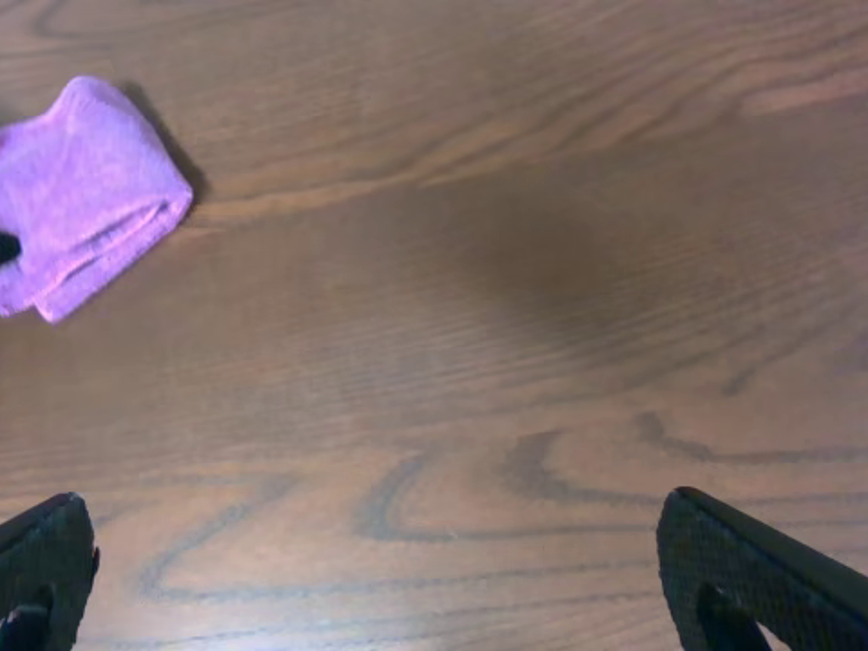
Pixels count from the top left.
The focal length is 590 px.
Input: Still short of the purple cloth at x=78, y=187 after the jaws advance 6.5 inches straight ahead?
Output: Yes
Input: need to line the fingers up with the purple cloth, which way, left or right?
Output: Left for the purple cloth.
